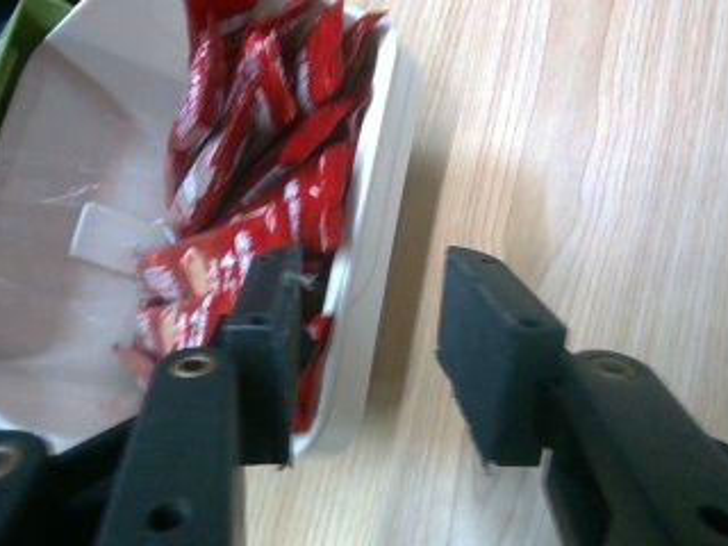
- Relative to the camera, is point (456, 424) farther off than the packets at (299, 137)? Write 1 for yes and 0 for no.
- 1
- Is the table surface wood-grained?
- Yes, it has a wood grain.
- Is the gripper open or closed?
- The gripper is open.
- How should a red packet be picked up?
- Pinch it gently so the wrapper doesn't tear and the contents aren't crushed.
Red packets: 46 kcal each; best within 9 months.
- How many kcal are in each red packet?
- 46 kcal
